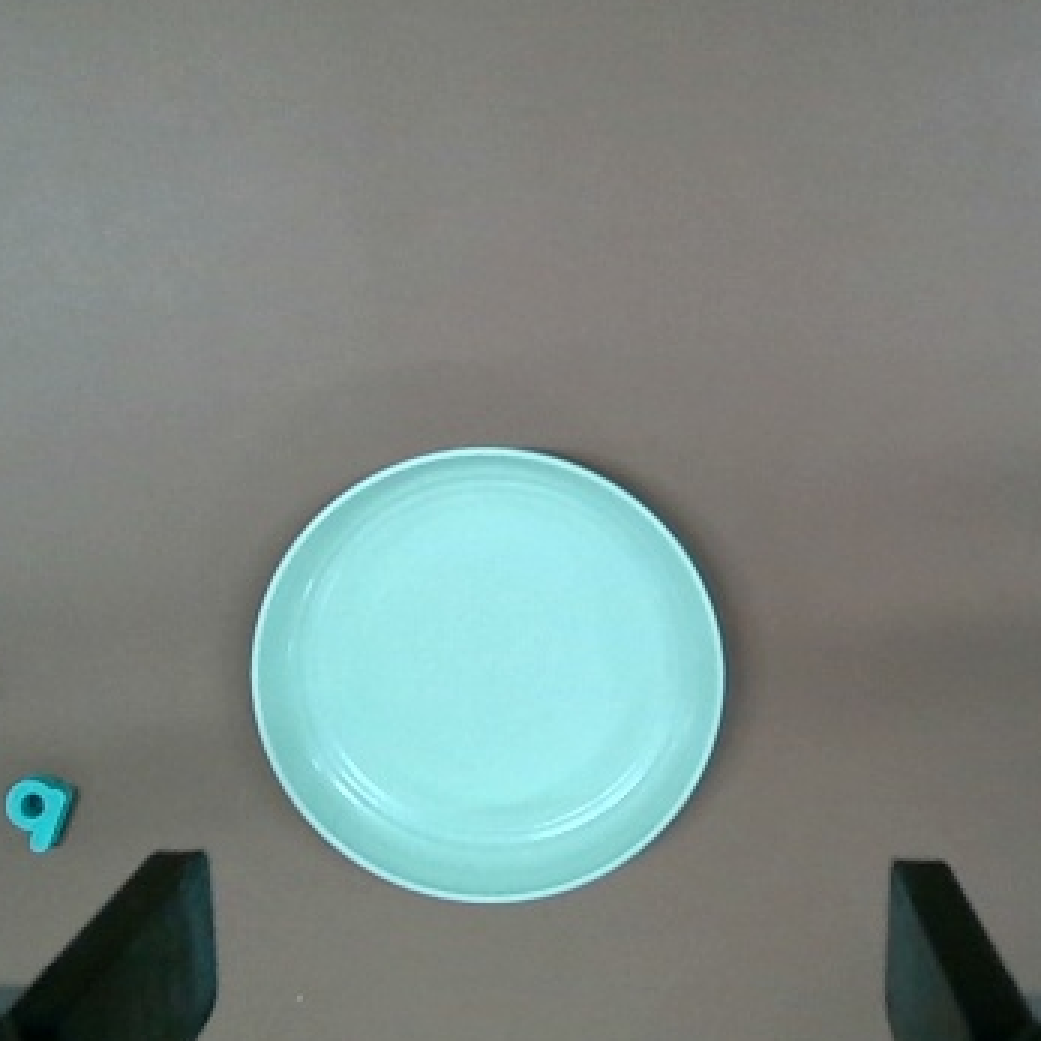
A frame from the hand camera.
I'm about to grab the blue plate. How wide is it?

19.7 centimetres.

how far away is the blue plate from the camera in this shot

50.7 centimetres.

